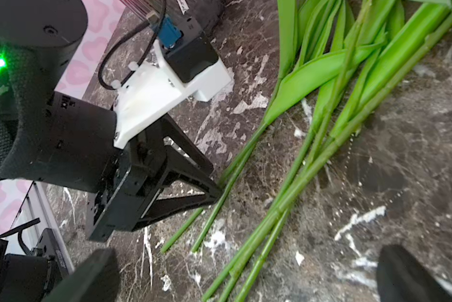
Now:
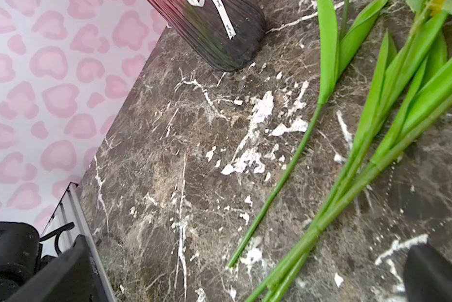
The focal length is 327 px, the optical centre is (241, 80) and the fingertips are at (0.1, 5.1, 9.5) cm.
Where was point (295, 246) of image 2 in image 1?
[258, 226]
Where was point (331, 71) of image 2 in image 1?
[290, 42]
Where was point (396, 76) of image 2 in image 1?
[355, 44]
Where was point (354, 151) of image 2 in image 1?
[314, 126]
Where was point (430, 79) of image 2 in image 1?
[387, 46]
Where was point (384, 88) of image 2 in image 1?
[343, 57]
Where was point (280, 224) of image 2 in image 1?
[242, 205]
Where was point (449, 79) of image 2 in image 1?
[406, 45]
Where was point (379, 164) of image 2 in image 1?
[338, 138]
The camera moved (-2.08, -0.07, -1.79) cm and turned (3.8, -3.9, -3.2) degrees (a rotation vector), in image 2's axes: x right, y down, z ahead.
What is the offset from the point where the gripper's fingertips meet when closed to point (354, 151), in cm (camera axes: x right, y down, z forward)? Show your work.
Match in image 1: (314, 126)
Lens distortion: small
With the camera's turn undone = (314, 126) rotated by (-3.8, 3.9, 3.2) degrees = (335, 154)
Parallax in x = 335 − 354 = -19 px
Pixels from centre = 335 − 241 = 94 px
Depth = (focal length × move right − pixels from centre × move ahead) / parallax = (327 × (-2.08) − 94 × (-1.79)) / (-19) = (-680.16 − (-168.26)) / (-19) = -511.9 / (-19) = 26.9 cm
Right of the camera ≈ 9.4 cm
Down from the camera ≈ 5.4 cm
From the fingertips = (right, down, depth) − fingertips = (9.4, 5.4, 26.9) − (0.1, 5.1, 9.5) = (9.3, 0.3, 17.4) cm
If I closed now, would that point be between the fingertips? no
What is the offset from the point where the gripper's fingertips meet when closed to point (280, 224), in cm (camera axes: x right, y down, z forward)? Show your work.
Match in image 1: (242, 205)
Lens distortion: small
With the camera's turn undone = (242, 205) rotated by (-3.8, 3.9, 3.2) degrees = (257, 231)
Parallax in x = 257 − 280 = -23 px
Pixels from centre = 257 − 241 = 16 px
Depth = (focal length × move right − pixels from centre × move ahead) / parallax = (327 × (-2.08) − 16 × (-1.79)) / (-23) = (-680.16 − (-28.64)) / (-23) = -651.52 / (-23) = 28.3 cm
Right of the camera ≈ 3.4 cm
Down from the camera ≈ 11.6 cm
From the fingertips = (right, down, depth) − fingertips = (3.4, 11.6, 28.3) − (0.1, 5.1, 9.5) = (3.3, 6.5, 18.8) cm
If I closed now, would that point be between the fingertips? no
